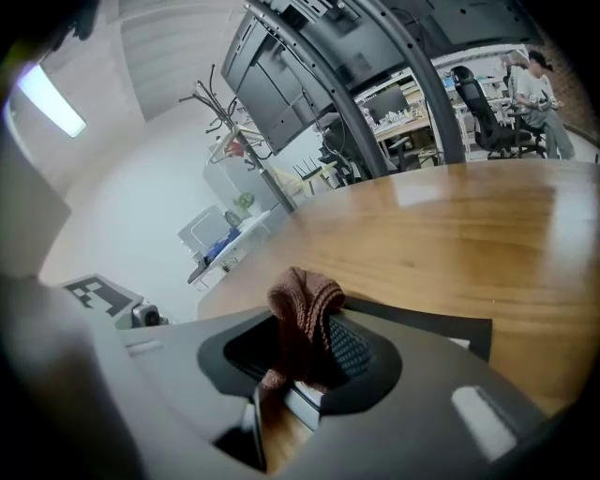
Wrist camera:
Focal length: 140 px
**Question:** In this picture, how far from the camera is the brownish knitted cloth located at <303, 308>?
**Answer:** 3.5 inches

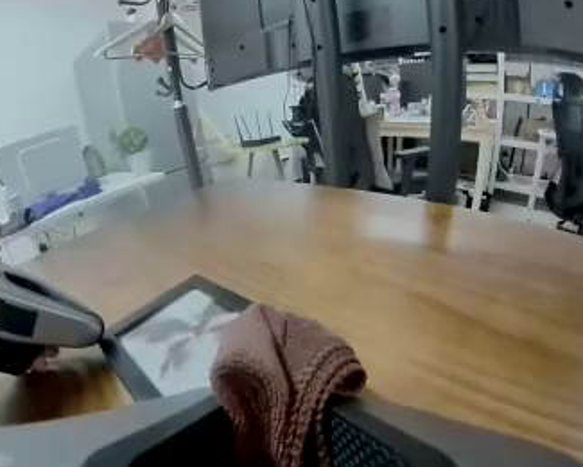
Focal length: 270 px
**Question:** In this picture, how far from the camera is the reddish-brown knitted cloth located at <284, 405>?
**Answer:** 3.3 inches

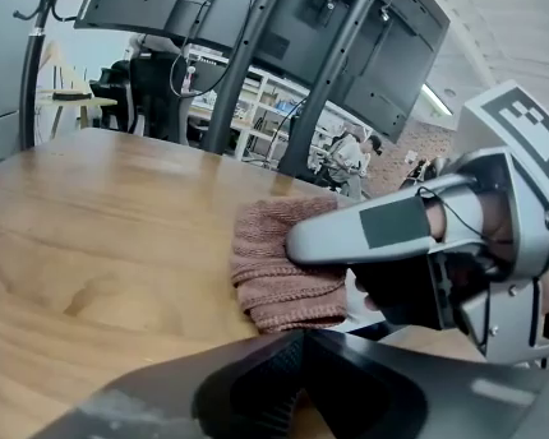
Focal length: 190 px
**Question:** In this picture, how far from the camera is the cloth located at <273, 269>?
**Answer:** 4.4 inches

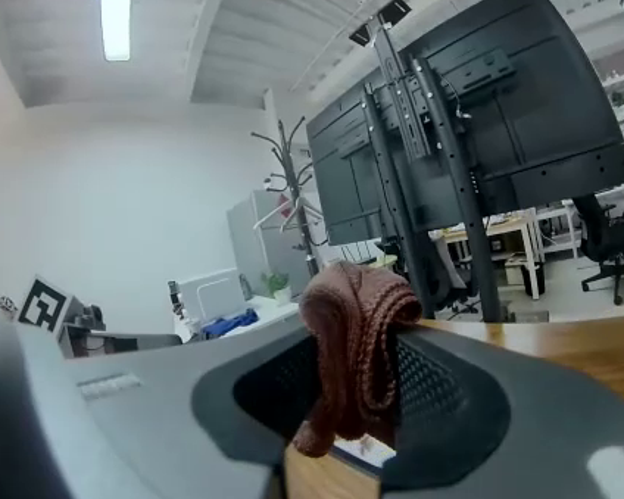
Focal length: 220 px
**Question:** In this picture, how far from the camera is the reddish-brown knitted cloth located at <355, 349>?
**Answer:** 3.9 inches

